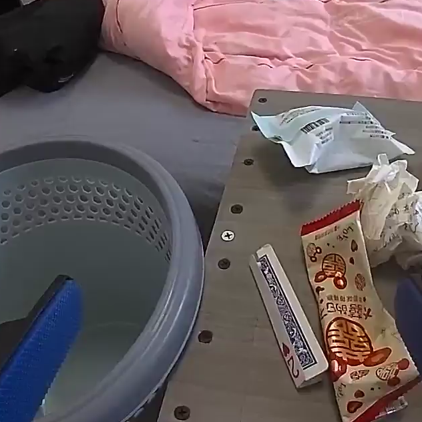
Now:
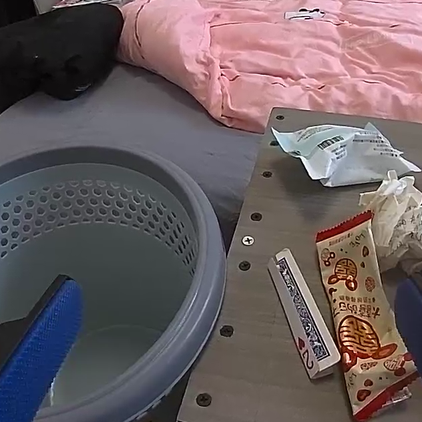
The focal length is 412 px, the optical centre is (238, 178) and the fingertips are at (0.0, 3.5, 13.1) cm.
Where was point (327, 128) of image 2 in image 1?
[312, 110]
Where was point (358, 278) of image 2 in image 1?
[347, 275]
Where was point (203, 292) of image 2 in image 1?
[178, 294]
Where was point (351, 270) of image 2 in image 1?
[339, 266]
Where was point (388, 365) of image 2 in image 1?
[380, 374]
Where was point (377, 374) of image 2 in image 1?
[369, 384]
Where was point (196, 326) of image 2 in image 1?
[173, 329]
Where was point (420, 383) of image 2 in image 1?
[419, 388]
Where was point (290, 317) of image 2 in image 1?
[273, 320]
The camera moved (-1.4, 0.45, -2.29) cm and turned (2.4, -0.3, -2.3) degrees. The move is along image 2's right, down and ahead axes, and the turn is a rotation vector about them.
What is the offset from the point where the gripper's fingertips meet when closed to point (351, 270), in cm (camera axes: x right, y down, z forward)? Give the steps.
Match in image 1: (339, 266)
Lens distortion: small
Corrected for the turn = (339, 266) rotated by (-2.4, 0.3, 2.3) degrees = (338, 288)
Disparity in y = 288 - 270 = 18 px
Pixels from centre = 288 - 178 = 110 px
Depth = (focal length * move down - pixels from centre * move ahead) / disparity = (412 * 0.45 - 110 * (-2.29)) / 18 = (185.4 - (-251.9)) / 18 = 437.3 / 18 = 24.3 cm
Right of the camera ≈ 7.0 cm
Down from the camera ≈ 5.6 cm
Offset = (right, down, depth) - fingertips = (7.0, 5.6, 24.3) - (0.0, 3.5, 13.1) = (7.0, 2.1, 11.2) cm
Would the fingertips close on that exact spot? no
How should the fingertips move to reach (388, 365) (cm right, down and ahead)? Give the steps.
Match in image 1: (380, 374)
Lens distortion: significant, but it mostly cancels in the depth
Corrected for the turn = (380, 374) rotated by (-2.4, 0.3, 2.3) degrees = (377, 402)
Disparity in y = 402 - 365 = 37 px
Pixels from centre = 402 - 178 = 224 px
Depth = (focal length * move down - pixels from centre * move ahead) / disparity = (412 * 0.45 - 224 * (-2.29)) / 37 = (185.4 - (-512.96)) / 37 = 698.36 / 37 = 18.9 cm
Right of the camera ≈ 7.8 cm
Down from the camera ≈ 9.7 cm
Offset = (right, down, depth) - fingertips = (7.8, 9.7, 18.9) - (0.0, 3.5, 13.1) = (7.8, 6.2, 5.8) cm
Would the fingertips close on that exact spot? no
